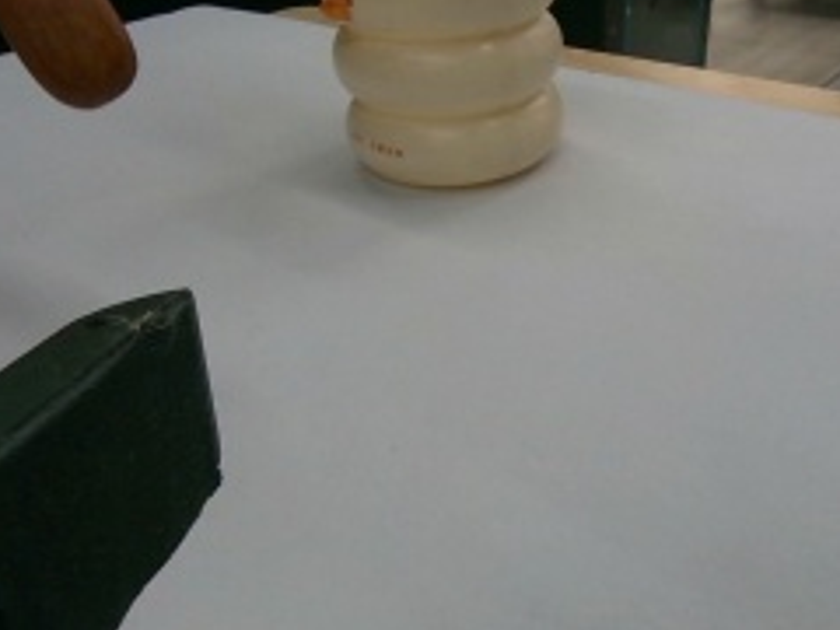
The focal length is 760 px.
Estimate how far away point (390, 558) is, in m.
0.181
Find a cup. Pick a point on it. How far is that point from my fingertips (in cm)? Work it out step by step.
Where the fingertips would meet: at (594, 372), depth ≈ 11.2 cm
Cup: at (442, 50), depth ≈ 30.5 cm
Ahead = object depth − fingertip depth = 30.5 − 11.2 = 19.3 cm
Right of the fingertips ≈ -4.6 cm
Down from the fingertips ≈ -11.8 cm
Distance = √(ahead² + right² + down²) = √(19.3² + (-4.6)² + (-11.8)²) = 23.1 cm
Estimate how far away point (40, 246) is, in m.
0.313
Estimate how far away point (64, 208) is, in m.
0.343
